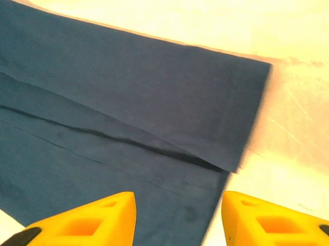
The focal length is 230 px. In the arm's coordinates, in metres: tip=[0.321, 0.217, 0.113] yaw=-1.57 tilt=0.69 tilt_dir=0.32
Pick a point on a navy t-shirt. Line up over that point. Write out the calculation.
Navy t-shirt: pixel (120, 106)
Spot straight below the gripper: (208, 182)
Gap right in the picture ~ -0.084 m
Gap up in the picture ~ 0.071 m
Picture right, in the arm's axes = (cos(yaw), sin(yaw)) = (cos(-1.57), sin(-1.57)) = (0.001, -1.000)
Picture up, in the arm's axes = (-sin(yaw), cos(yaw)) = (1.000, 0.001)
Move = gap right * picture right + gap up * picture up = -0.084 * (0.001, -1.000) + 0.071 * (1.000, 0.001) = (0.071, 0.084) m
New position = tip + move = (0.321, 0.217) + (0.071, 0.084) = (0.392, 0.301) m
Distance to move = sqrt(0.071**2 + 0.084**2) = 0.110 m
Lined up before the move (within 0.02 m)? 0.110 >= 0.02, so no
